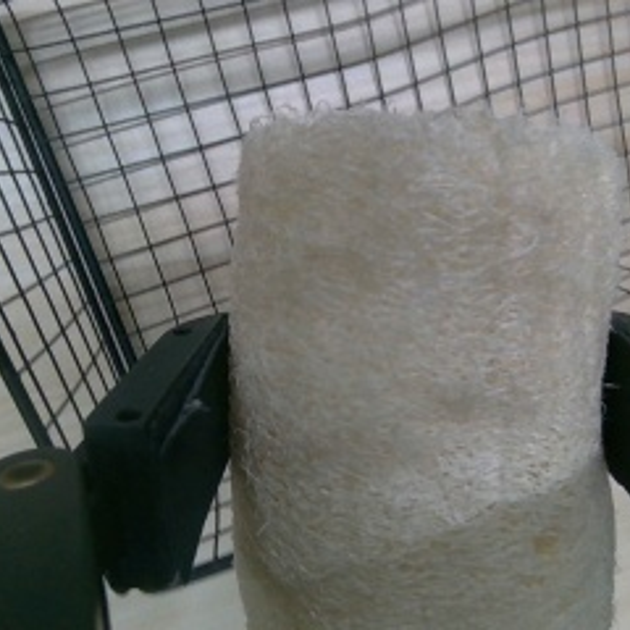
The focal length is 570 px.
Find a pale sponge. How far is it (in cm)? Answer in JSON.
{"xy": [431, 237], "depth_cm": 7.1}
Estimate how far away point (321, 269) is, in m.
0.074
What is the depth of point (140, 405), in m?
0.069
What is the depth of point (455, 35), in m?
0.197
